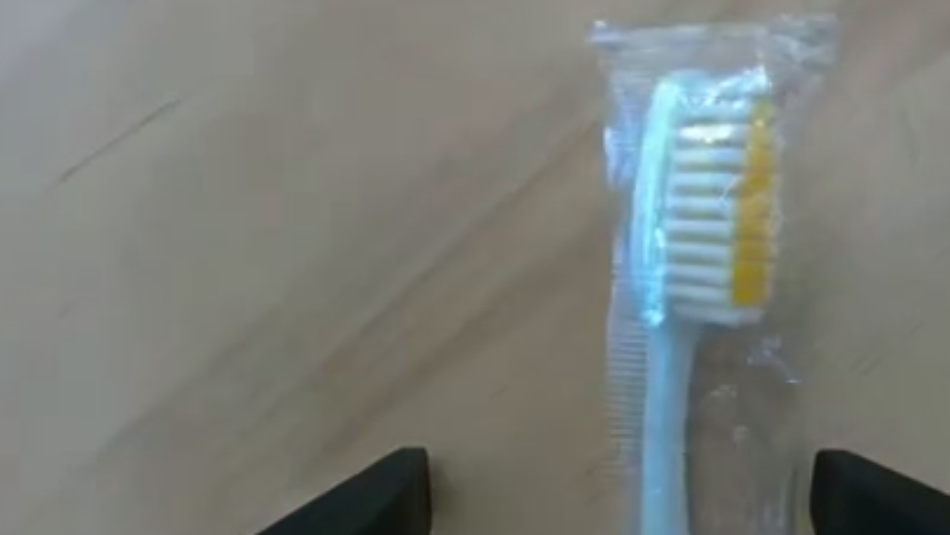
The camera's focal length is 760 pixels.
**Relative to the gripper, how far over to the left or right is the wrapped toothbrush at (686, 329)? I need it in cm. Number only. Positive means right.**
0.9

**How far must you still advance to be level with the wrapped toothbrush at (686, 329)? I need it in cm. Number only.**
0.5

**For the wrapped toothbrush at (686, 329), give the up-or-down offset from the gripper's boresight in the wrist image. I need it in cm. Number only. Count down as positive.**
-2.3

